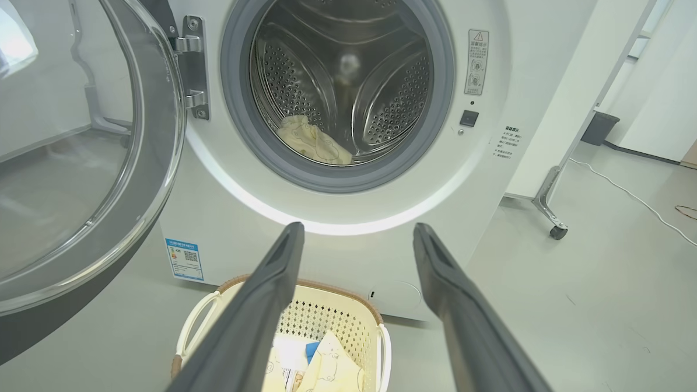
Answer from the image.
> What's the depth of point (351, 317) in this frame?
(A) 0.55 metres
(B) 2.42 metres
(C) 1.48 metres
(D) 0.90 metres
(A)
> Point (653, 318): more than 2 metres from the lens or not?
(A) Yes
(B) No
(B)
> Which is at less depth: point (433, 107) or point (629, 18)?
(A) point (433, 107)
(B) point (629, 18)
(A)
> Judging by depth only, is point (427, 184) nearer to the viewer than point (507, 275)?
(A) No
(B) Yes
(B)
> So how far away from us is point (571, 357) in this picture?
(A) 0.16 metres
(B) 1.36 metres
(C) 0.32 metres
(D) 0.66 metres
(D)
